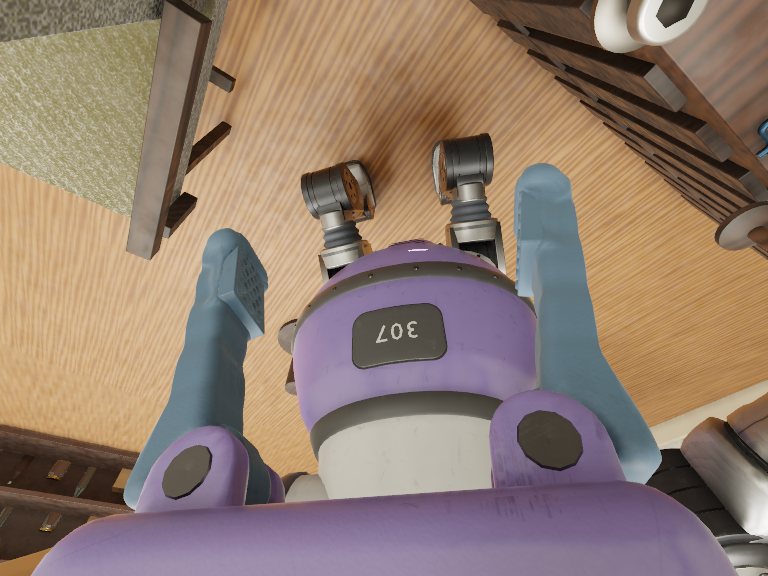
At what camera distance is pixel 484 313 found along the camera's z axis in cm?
43.6

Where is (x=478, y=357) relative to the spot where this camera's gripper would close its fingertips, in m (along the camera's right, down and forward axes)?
(0.112, 0.104, 0.262)

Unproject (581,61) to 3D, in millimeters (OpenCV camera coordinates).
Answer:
(288, -330, 494)

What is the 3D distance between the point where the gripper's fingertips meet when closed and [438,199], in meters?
1.174

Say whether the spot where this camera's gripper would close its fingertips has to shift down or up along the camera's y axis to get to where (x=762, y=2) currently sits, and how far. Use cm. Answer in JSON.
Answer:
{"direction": "up", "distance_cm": 21.5}

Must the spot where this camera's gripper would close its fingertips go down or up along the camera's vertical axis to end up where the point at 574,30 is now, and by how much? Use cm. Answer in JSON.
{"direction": "up", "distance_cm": 27.0}

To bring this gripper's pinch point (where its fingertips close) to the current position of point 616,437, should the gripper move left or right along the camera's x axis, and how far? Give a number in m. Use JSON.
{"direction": "right", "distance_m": 0.039}

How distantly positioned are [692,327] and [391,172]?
5.662 feet

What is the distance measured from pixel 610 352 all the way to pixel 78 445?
3.700 meters

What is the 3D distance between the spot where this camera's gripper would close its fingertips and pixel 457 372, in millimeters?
288

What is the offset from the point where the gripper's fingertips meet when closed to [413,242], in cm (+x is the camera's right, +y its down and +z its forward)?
(7.6, -9.0, 71.1)

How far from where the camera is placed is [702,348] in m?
1.822

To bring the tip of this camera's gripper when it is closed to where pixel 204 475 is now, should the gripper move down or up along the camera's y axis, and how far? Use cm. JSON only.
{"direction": "down", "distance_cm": 5.7}

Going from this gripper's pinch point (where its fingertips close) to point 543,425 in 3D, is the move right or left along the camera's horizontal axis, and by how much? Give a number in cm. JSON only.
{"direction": "right", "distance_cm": 2.8}

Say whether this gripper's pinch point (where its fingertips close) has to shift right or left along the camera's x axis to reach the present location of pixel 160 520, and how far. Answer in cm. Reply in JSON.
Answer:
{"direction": "left", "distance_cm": 2.9}

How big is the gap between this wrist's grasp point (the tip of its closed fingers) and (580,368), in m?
0.089

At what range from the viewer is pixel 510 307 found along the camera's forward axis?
1.524 ft

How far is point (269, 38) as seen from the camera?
93.2 centimetres

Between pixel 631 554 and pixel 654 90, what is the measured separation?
485mm

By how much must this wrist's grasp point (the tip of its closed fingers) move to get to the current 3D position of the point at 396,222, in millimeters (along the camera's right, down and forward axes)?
(51, -230, 1181)
